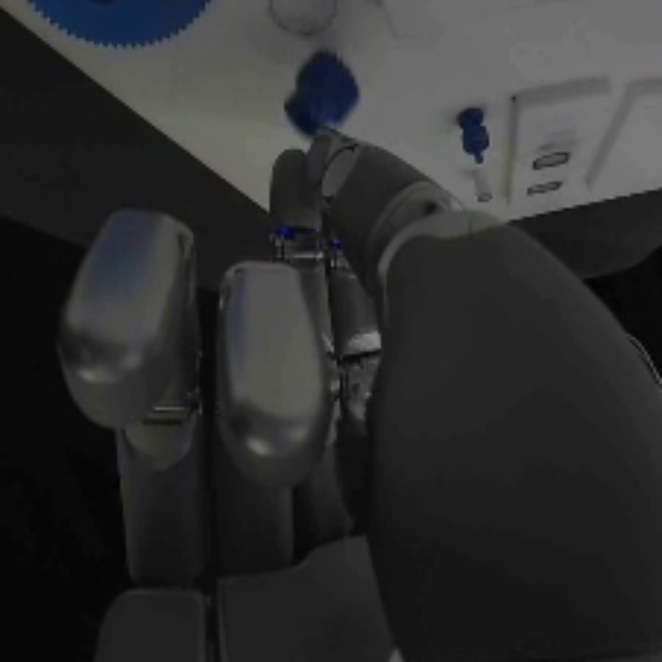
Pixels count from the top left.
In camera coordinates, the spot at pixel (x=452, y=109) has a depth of 17 centimeters.
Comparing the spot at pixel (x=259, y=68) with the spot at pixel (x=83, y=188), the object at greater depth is the spot at pixel (x=83, y=188).
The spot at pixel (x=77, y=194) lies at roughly 21 centimeters from the camera.
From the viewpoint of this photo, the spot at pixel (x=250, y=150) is 19 centimeters away.
